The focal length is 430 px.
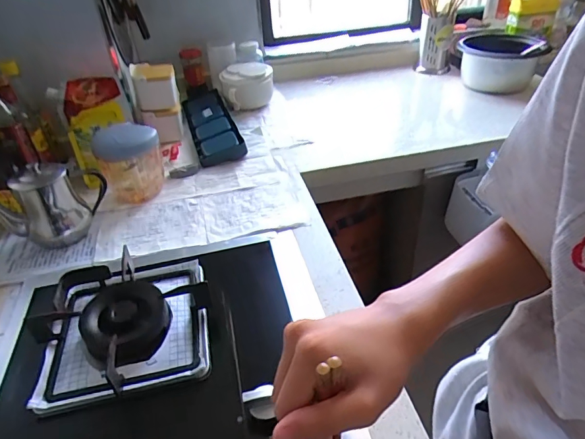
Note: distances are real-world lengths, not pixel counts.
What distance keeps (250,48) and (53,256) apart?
0.81 meters

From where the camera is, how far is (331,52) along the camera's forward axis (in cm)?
139.7

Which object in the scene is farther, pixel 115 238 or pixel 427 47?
pixel 427 47

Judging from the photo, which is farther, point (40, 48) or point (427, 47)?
point (427, 47)

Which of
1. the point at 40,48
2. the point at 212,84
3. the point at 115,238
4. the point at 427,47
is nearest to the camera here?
the point at 115,238

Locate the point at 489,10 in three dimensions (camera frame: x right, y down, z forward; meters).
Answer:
(0.715, -0.761, 1.551)

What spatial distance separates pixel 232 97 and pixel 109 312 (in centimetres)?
75.3

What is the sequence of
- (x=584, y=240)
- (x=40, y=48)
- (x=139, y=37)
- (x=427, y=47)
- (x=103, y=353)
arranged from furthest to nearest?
(x=427, y=47)
(x=139, y=37)
(x=40, y=48)
(x=103, y=353)
(x=584, y=240)

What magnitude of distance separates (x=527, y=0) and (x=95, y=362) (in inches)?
63.21

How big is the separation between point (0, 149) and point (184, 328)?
490 millimetres

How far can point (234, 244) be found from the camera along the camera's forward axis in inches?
28.53

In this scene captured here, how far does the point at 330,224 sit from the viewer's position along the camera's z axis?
125.4cm

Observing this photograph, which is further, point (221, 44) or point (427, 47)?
point (427, 47)

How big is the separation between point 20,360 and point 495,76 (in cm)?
133.5

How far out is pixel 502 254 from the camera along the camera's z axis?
34.4 cm

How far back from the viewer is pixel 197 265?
670 mm

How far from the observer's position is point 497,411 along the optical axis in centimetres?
31.6

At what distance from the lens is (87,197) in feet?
2.91

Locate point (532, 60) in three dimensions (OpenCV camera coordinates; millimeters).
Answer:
(685, -452, 1216)

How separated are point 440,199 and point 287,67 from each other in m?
0.64

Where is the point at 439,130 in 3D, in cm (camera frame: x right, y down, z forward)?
(48.4, -29.3, 140.8)

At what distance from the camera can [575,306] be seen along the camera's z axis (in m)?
0.26

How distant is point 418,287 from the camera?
335mm
